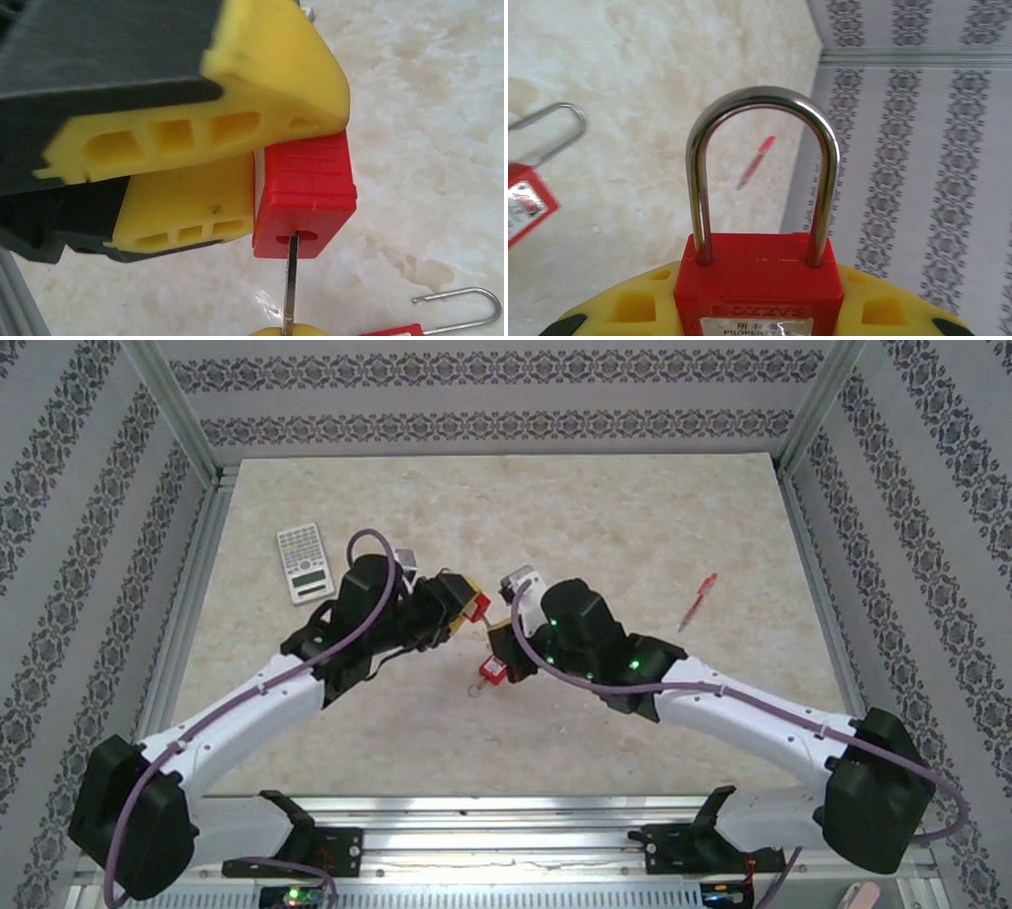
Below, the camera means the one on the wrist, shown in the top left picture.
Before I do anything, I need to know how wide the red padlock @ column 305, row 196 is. approx. 2.1 cm
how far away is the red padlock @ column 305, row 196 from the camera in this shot approx. 7.5 cm
